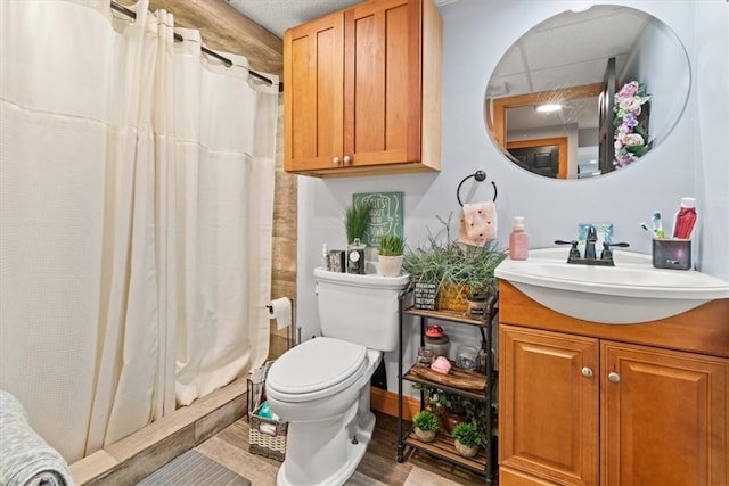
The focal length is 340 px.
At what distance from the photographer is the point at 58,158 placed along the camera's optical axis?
4.39 feet

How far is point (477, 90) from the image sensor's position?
169cm

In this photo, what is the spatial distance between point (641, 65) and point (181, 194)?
7.29 feet

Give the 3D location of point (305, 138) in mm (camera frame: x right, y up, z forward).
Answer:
(-312, 558, 1808)

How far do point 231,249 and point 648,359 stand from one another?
1997mm

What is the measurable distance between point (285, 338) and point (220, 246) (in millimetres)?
764

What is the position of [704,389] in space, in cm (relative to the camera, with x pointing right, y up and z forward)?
(95, -41, 95)

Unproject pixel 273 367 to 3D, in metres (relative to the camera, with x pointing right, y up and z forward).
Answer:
(-0.38, -0.52, 1.43)

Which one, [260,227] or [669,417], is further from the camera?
[260,227]

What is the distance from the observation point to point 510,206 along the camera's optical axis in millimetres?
1625

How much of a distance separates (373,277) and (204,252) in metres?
1.02

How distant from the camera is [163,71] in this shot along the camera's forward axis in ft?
5.45

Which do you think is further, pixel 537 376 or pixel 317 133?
pixel 317 133

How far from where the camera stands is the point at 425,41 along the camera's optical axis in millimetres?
1535

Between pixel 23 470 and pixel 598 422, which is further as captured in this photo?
pixel 598 422

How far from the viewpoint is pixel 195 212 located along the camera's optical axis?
6.08 feet

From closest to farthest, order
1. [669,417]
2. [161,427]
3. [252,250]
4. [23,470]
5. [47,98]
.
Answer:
[23,470] < [669,417] < [47,98] < [161,427] < [252,250]

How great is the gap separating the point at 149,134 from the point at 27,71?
17.1 inches

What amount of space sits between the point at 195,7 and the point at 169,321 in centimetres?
156

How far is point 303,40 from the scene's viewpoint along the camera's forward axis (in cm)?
181

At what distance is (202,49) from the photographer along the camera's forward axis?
1893 millimetres

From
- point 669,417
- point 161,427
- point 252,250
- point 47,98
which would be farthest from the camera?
point 252,250

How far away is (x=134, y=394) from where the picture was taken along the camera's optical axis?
1.56m
